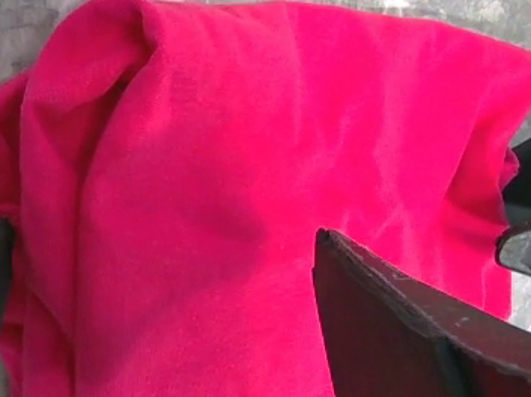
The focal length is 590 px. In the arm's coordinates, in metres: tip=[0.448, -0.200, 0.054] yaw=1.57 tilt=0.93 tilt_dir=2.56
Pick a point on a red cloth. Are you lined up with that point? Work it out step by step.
Red cloth: at (167, 161)
Spot straight below the gripper: (149, 234)
Offset right in the picture ≈ 0.004 m
Offset up in the picture ≈ 0.019 m
Picture right, in the arm's axes = (cos(yaw), sin(yaw)) = (cos(1.57), sin(1.57)) = (0.001, 1.000)
Picture up, in the arm's axes = (-sin(yaw), cos(yaw)) = (-1.000, 0.001)
Move = offset right * picture right + offset up * picture up = 0.004 * (0.001, 1.000) + 0.019 * (-1.000, 0.001) = (-0.019, 0.004) m
Target = tip + move = (0.448, -0.200) + (-0.019, 0.004) = (0.429, -0.196) m
Distance to move = sqrt((-0.019)^2 + 0.004^2) = 0.019 m
Lined up (within 0.02 m)? 0.019 < 0.02, so yes
